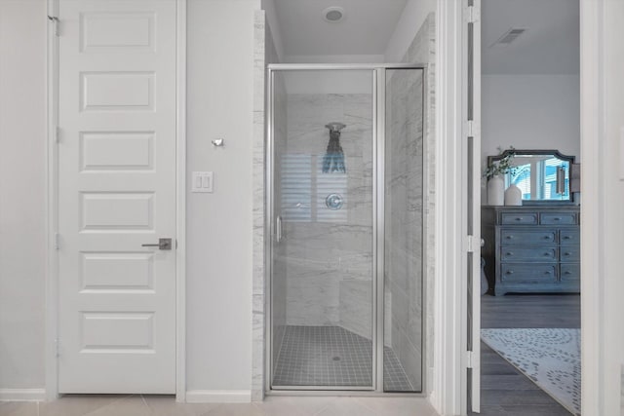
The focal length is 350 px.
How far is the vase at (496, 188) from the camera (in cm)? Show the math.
Edge pixels: (495, 175), (496, 205)
Real size ≈ 38.1 cm
Apparent size = √((496 - 495)² + (205 - 175)²) = 30 px
Distance = focal length · real size / apparent size = 350 · 38.1 / 30 = 444.5 cm
